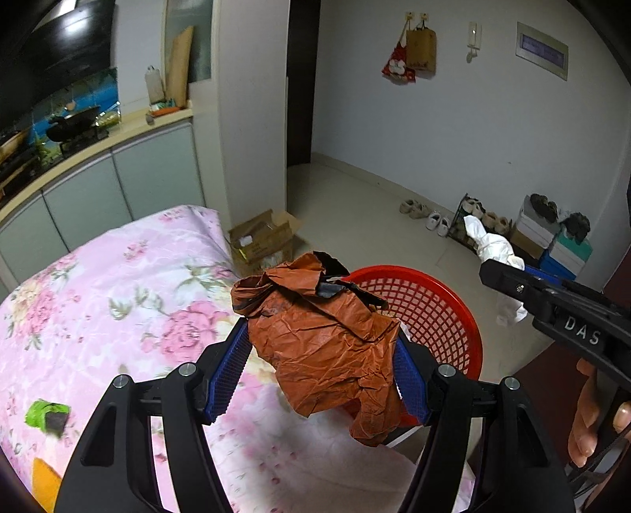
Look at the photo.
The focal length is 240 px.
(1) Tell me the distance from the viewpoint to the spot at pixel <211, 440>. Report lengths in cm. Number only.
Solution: 13.9
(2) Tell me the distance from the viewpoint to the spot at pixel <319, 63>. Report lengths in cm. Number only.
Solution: 162.7
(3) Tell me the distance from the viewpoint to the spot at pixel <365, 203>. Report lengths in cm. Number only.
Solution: 174.6
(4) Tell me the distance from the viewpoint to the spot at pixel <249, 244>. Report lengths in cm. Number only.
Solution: 96.1
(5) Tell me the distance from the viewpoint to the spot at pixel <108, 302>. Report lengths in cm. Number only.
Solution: 21.5
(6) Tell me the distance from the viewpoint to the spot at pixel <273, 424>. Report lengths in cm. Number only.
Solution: 15.4
